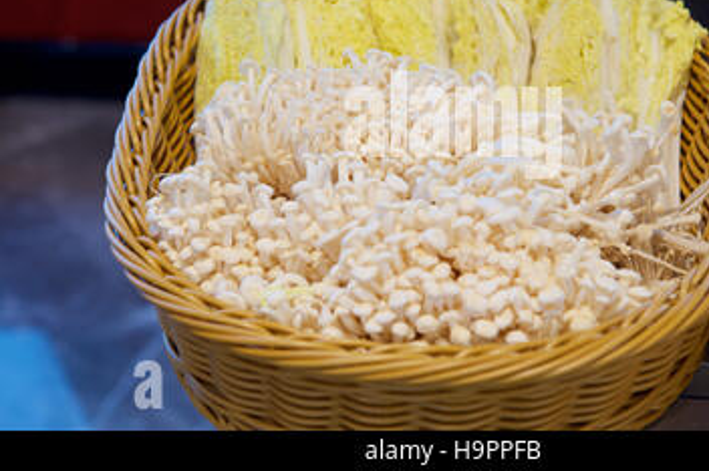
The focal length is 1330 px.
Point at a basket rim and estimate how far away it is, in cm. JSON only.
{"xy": [432, 355], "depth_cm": 66.9}
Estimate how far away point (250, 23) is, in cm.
86.3
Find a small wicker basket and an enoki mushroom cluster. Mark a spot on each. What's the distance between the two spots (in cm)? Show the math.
Small wicker basket: at (432, 377), depth: about 64.4 cm
Enoki mushroom cluster: at (426, 206), depth: about 71.3 cm
Offset across the image: about 8.0 cm
Depth offset = 71.3 - 64.4 = 6.9 cm
Straight-line distance = sqrt(offset across the image^2 + depth offset^2) = sqrt(8.0^2 + 6.9^2) = 10.6 cm
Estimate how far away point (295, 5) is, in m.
0.870
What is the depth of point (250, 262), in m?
0.732
